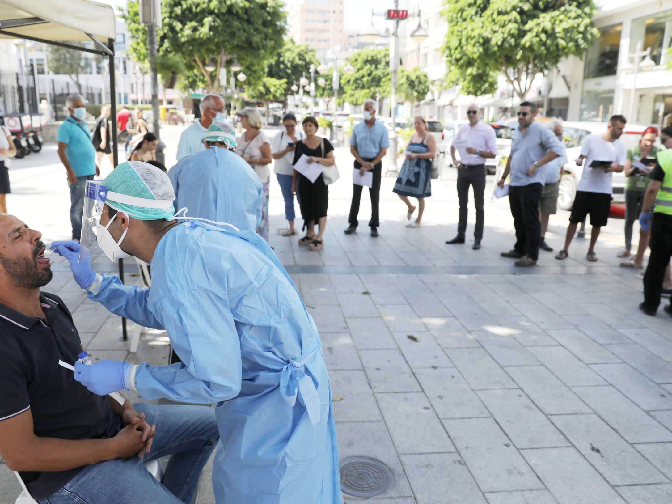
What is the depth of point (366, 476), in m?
2.920
